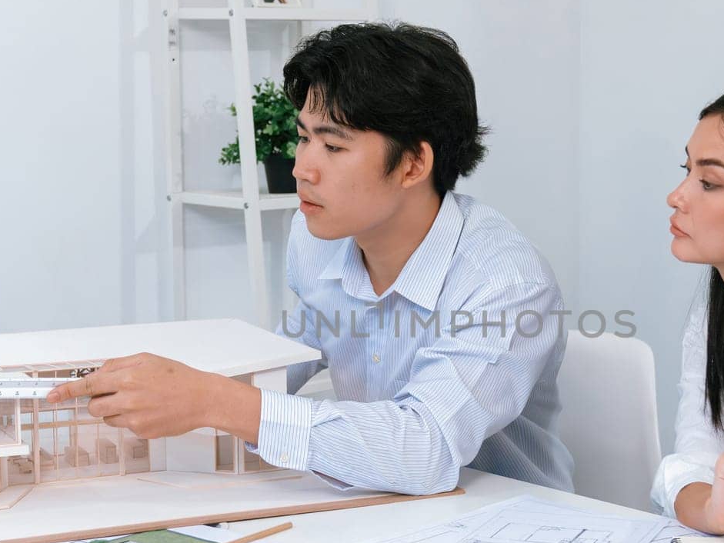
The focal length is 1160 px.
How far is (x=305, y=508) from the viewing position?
147 centimetres

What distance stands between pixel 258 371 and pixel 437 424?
259 mm

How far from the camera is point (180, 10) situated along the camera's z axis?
2.71 m

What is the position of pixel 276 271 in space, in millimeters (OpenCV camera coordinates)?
(-213, 0, 2944)

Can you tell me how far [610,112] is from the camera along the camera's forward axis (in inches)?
133

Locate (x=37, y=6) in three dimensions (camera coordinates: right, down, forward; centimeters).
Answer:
(-71, -58, 263)

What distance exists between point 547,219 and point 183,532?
227cm

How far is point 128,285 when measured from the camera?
2.80m

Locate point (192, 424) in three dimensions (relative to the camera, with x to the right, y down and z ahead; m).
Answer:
(-0.21, 0.19, 1.49)

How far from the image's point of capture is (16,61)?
2.62 metres

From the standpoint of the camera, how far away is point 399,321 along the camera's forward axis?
1838 mm

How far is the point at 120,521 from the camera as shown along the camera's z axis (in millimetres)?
1420

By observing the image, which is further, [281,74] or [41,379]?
[281,74]

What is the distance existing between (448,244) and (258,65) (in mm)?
1248

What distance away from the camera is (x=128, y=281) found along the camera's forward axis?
2.80m

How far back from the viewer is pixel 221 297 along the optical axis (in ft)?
9.58

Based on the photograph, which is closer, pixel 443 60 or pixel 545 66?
pixel 443 60

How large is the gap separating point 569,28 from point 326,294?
1.83m

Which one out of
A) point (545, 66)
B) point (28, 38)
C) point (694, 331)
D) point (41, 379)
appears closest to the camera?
point (41, 379)

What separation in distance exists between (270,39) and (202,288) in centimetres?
63

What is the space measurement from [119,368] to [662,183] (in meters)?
2.11

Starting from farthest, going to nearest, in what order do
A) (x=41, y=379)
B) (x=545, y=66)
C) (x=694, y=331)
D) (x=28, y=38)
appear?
(x=545, y=66) > (x=28, y=38) > (x=694, y=331) > (x=41, y=379)

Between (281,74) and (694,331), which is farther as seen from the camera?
(281,74)
